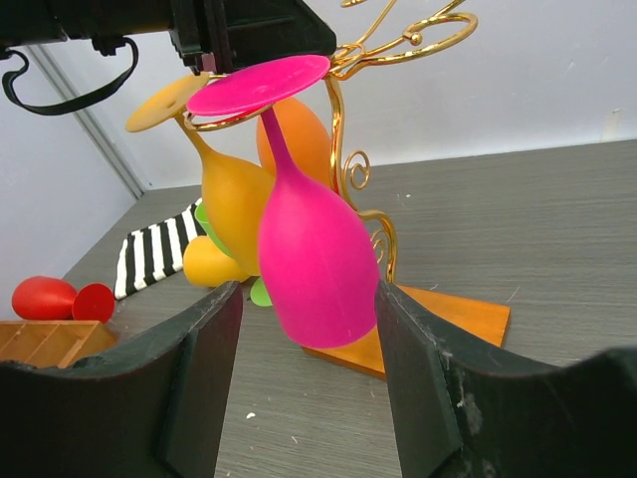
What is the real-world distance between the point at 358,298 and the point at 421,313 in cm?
14.6

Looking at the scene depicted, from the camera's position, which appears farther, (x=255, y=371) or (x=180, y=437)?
(x=255, y=371)

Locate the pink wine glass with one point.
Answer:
(314, 249)

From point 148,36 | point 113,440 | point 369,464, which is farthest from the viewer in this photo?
point 148,36

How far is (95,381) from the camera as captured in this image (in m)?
0.05

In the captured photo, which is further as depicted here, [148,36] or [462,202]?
[148,36]

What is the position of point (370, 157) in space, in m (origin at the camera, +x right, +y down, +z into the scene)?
(0.115, -0.171, 0.782)

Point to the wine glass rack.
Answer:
(449, 317)

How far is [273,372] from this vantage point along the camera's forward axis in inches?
18.94

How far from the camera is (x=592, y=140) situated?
0.64m

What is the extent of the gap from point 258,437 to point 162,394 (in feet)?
1.30

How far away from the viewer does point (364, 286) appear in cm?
25.4

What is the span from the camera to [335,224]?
0.23 m

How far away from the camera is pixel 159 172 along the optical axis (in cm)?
100.7

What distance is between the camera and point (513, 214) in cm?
55.0

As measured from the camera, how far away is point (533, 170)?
605mm

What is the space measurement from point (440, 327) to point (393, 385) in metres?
0.03

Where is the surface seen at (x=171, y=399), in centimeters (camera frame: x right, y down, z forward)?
(-2.9, 3.1, 7.8)

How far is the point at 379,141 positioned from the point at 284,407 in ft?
1.72
